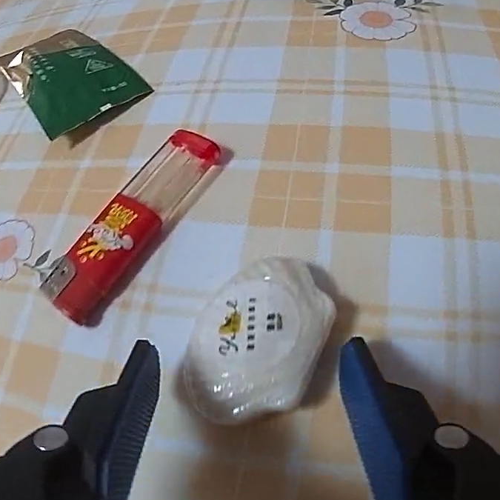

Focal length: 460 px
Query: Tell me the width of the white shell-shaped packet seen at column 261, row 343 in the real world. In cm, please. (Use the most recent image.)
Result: Just about 3.7 centimeters.
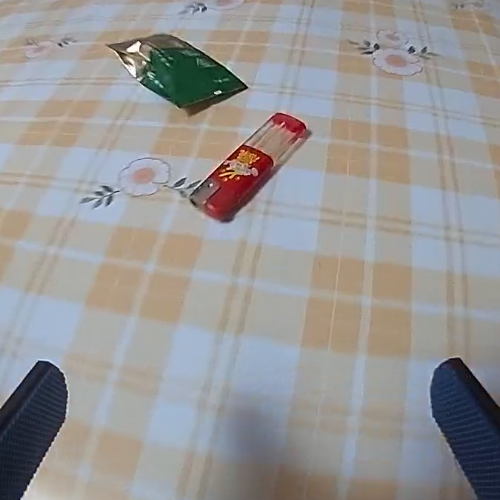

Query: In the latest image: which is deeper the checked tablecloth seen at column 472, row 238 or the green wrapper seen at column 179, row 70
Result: The green wrapper, I'd say.
